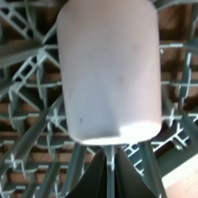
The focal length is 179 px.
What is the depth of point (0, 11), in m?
0.167
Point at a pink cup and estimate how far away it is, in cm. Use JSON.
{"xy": [108, 71], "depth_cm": 9.3}
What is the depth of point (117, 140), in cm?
9.5
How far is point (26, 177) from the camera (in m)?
0.239
